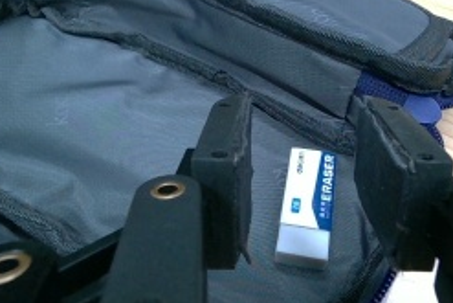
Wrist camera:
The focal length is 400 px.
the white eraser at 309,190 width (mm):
17
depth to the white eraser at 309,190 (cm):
14
